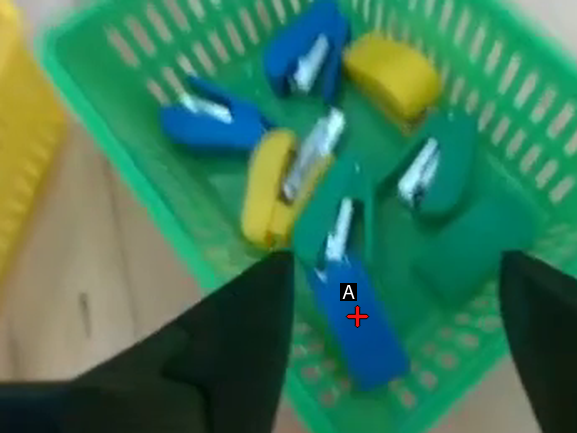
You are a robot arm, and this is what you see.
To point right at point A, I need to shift 0.9 cm left and 3.5 cm down.
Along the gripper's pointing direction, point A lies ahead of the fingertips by 3.7 cm.
